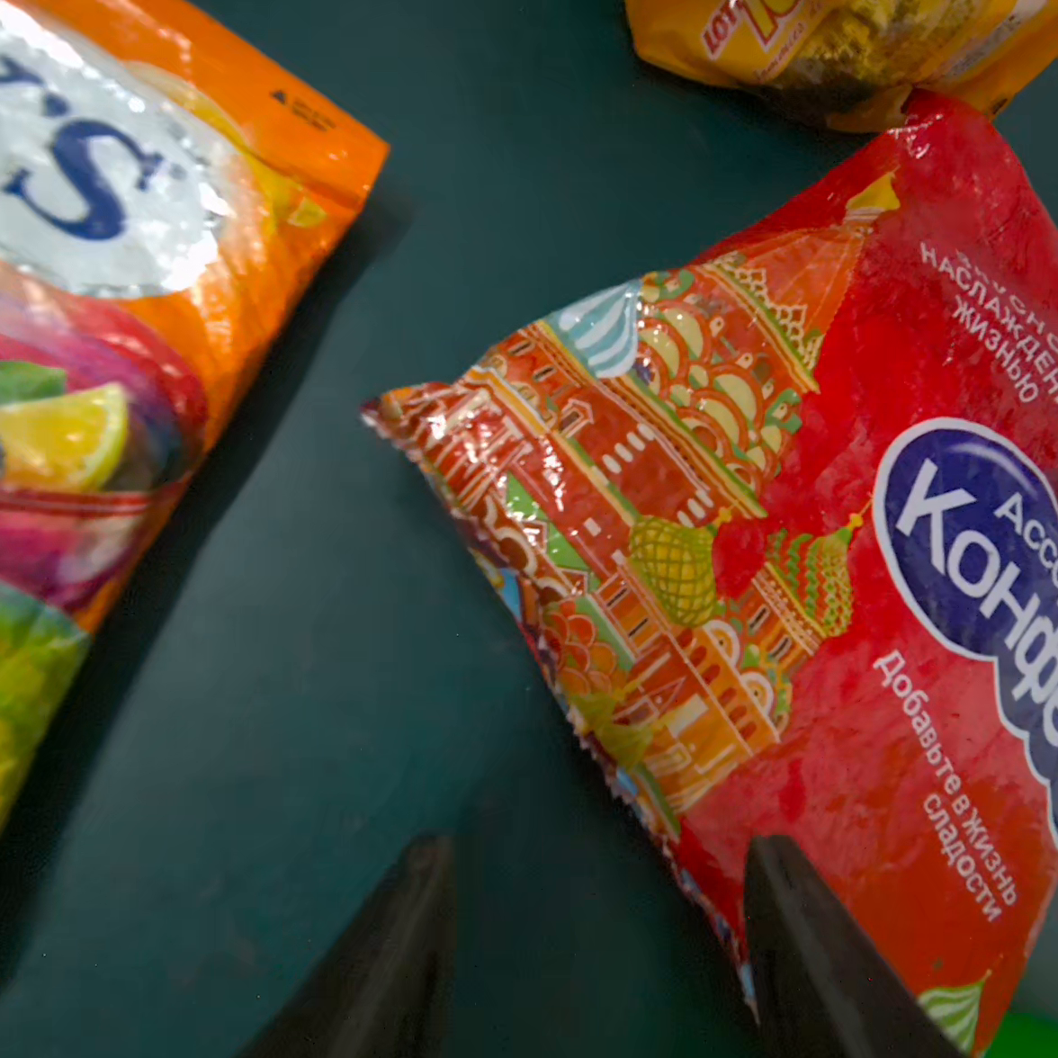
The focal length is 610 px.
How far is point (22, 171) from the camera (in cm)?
9.5
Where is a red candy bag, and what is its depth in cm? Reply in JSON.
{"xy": [801, 481], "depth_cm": 14.5}
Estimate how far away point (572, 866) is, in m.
0.151
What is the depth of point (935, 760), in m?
0.148
